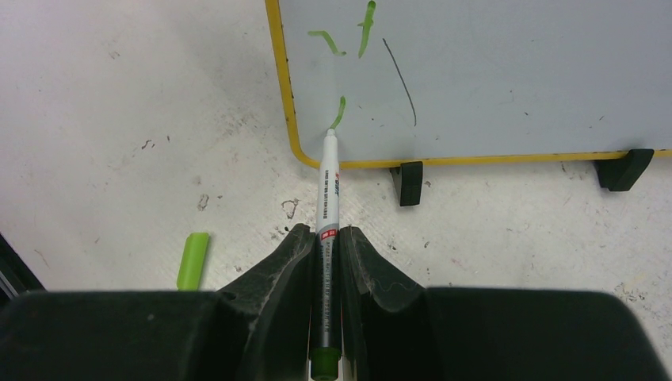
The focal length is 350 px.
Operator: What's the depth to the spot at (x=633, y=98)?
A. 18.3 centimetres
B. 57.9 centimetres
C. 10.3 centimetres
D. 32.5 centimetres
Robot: A
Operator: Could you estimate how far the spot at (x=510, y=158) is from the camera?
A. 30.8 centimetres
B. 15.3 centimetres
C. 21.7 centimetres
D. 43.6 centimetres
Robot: C
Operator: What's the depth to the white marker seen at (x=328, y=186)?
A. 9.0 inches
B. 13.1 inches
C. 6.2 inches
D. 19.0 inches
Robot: C
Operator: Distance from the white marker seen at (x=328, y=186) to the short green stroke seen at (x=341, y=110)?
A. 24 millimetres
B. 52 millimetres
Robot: B
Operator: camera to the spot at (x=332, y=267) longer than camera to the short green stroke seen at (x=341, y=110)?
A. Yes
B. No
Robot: B
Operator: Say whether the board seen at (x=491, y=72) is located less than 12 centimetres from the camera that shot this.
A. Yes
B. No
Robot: B
